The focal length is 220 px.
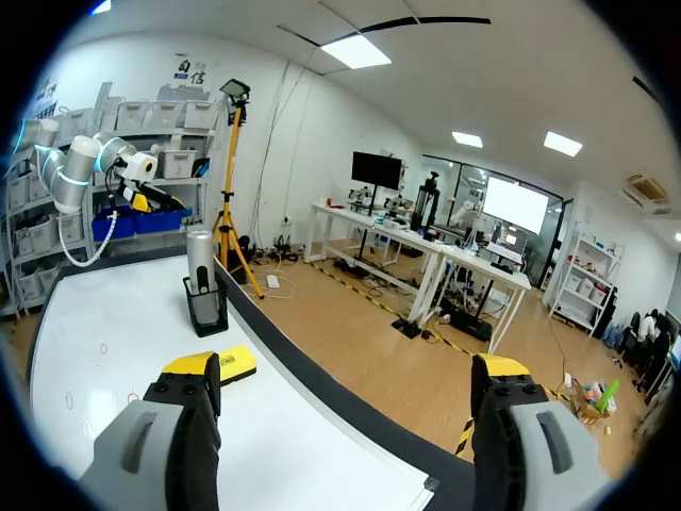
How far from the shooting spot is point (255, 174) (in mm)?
2398

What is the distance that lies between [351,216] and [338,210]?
0.916ft

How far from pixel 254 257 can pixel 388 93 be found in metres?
3.223

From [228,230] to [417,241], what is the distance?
1.578 m

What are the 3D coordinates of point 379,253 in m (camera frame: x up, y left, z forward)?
(0.108, -0.543, 3.635)

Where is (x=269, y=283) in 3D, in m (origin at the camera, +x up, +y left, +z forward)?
(-0.224, 0.739, 2.082)

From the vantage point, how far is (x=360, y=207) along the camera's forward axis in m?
2.967

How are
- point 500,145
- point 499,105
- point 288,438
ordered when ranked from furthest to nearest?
point 500,145, point 499,105, point 288,438

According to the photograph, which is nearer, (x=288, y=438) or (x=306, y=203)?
(x=288, y=438)

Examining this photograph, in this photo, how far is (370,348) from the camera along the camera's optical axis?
1560 mm

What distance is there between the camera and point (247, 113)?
1985 mm

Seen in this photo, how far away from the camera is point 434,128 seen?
3.848 meters

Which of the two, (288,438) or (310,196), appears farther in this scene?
(310,196)

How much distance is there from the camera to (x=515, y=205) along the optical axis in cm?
152.6

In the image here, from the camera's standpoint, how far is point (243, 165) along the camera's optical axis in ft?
7.316

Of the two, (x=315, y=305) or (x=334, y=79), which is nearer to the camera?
(x=315, y=305)

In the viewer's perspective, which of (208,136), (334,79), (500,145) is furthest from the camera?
(500,145)

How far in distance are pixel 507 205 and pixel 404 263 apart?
214.2 centimetres

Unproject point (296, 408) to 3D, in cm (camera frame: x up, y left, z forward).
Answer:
(-21.8, 7.3, 27.4)

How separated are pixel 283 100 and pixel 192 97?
122.1 centimetres

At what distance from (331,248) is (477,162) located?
4.518 m

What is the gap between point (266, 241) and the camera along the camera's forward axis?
2.842 metres

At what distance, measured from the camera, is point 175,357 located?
11.07 inches
